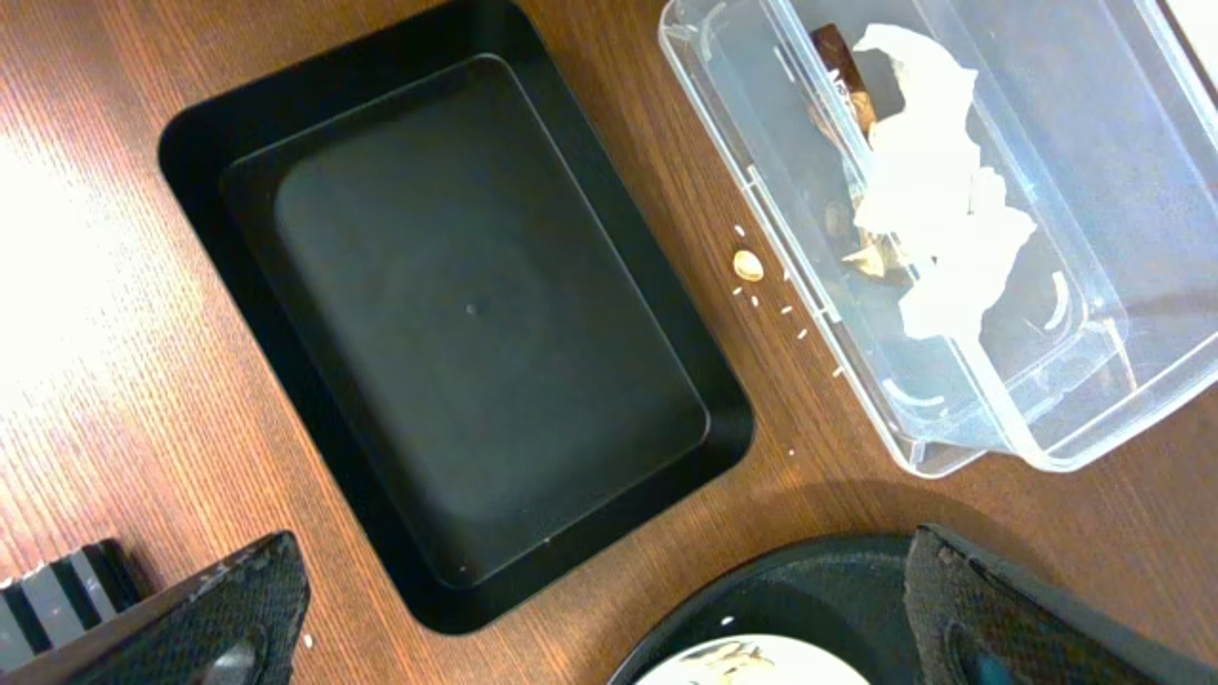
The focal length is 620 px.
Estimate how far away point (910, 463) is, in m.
0.368
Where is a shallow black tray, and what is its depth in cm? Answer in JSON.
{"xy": [491, 352], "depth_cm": 33.0}
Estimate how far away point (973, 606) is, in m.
0.078
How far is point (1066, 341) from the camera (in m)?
0.396
